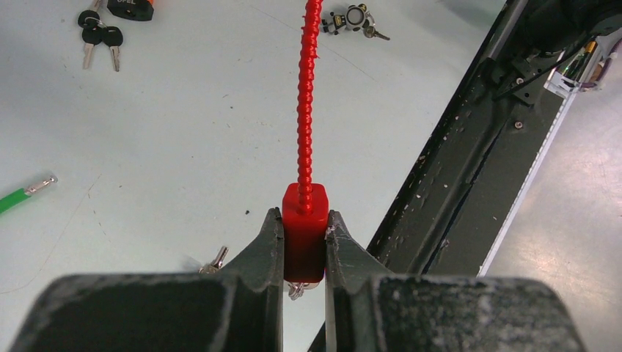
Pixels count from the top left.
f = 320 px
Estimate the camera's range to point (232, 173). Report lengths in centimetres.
37.4
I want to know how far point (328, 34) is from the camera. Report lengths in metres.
0.404
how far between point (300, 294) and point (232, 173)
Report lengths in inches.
12.3
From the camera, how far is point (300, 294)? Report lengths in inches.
3.1
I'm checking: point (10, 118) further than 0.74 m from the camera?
no
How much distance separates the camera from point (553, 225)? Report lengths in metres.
0.404
